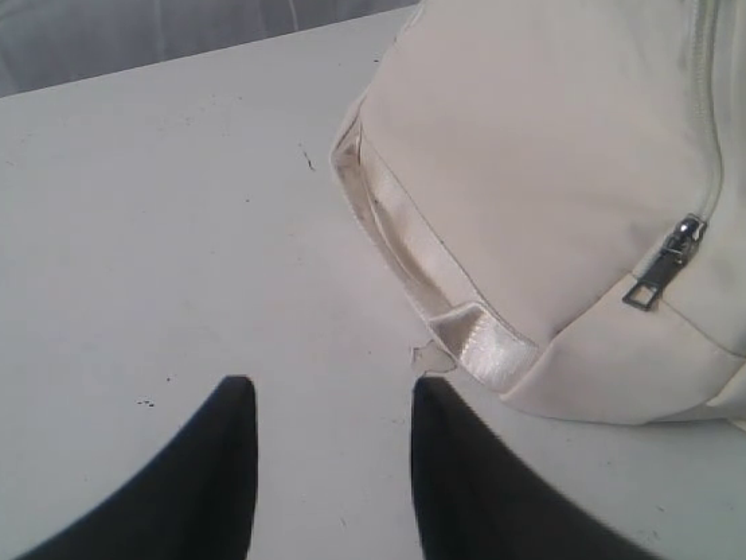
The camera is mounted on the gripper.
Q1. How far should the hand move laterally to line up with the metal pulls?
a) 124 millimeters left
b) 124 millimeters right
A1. b

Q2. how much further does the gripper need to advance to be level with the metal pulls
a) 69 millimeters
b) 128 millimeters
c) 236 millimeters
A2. b

